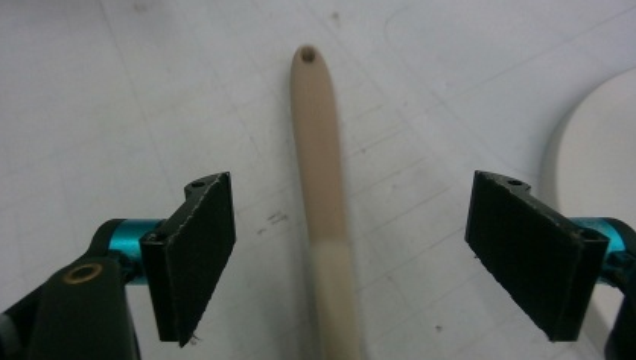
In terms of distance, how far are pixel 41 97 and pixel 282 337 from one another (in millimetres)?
200

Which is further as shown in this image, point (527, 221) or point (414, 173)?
point (414, 173)

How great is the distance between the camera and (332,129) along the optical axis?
0.17 m

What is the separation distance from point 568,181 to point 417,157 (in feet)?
0.22

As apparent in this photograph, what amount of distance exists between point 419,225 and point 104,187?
159 mm

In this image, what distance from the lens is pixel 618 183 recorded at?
5.86 inches

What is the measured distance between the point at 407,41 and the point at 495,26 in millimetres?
60

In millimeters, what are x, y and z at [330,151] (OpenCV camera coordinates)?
(6, -14, 162)

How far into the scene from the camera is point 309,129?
6.49 inches

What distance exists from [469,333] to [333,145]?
101mm

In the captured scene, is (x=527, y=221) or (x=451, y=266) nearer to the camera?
(x=527, y=221)

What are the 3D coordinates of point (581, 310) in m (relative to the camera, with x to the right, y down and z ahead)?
(0.054, 0.027, 0.068)

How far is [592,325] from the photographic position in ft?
0.42

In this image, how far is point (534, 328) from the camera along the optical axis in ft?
0.44

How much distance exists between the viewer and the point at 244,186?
16.7cm

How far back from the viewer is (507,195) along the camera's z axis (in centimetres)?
8.4

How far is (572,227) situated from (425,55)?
0.16m

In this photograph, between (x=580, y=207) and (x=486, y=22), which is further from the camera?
(x=486, y=22)

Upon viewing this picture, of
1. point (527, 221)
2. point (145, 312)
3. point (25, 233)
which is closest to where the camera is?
point (527, 221)

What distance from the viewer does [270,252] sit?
151 mm

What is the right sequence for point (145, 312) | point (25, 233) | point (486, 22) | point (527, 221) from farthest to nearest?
1. point (486, 22)
2. point (25, 233)
3. point (145, 312)
4. point (527, 221)

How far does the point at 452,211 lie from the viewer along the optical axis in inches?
6.21

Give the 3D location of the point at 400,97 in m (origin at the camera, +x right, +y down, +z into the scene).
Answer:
(0.048, -0.047, 0.190)
